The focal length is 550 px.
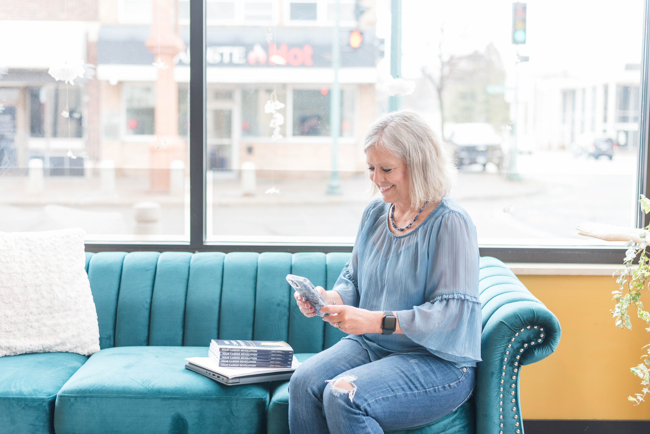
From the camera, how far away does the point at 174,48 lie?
2.91 metres

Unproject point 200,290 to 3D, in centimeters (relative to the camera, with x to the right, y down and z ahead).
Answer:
(-58, 34, 257)

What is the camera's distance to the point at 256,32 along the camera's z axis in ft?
9.65

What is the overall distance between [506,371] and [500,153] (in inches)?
55.4

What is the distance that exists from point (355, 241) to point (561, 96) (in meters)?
1.55

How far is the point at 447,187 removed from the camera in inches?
74.0

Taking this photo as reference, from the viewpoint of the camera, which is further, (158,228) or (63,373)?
(158,228)

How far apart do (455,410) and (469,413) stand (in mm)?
75

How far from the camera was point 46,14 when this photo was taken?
2900 millimetres

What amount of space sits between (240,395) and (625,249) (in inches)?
80.9

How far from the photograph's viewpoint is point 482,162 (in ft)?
9.66

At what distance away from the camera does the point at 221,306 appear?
2.56m

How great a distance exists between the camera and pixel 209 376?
2.07 m

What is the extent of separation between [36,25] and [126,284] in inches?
58.3

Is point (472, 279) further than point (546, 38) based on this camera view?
No

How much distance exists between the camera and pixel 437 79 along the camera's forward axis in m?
2.93

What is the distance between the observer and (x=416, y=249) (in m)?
1.85

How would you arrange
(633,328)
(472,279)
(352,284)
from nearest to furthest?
(472,279) → (352,284) → (633,328)

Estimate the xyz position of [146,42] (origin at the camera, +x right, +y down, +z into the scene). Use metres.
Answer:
(-0.95, -0.93, 2.93)

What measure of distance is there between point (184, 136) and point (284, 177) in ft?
1.88

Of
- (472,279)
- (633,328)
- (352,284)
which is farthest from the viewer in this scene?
(633,328)

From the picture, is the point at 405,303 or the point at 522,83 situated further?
the point at 522,83

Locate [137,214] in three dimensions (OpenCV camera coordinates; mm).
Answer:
(-1035, -11, 3041)
